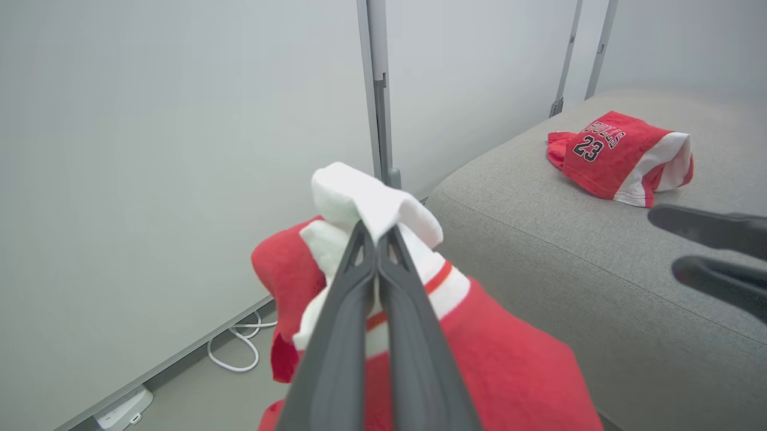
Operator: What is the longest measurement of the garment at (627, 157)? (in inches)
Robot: 9.5
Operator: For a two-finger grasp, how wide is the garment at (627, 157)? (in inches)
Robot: 4.8
